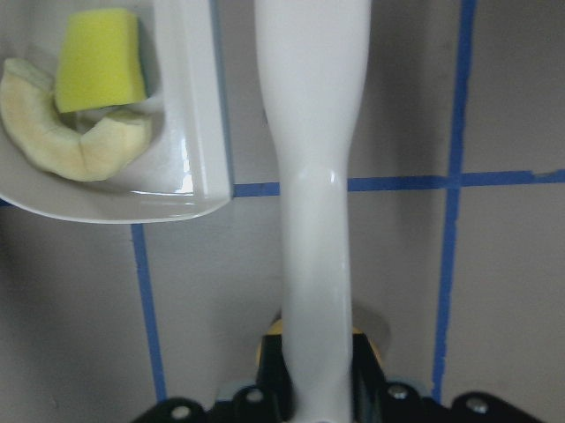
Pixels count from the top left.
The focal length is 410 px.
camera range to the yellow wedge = 25.9 cm
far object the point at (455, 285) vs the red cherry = Not in frame
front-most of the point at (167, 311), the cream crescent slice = The cream crescent slice
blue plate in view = No
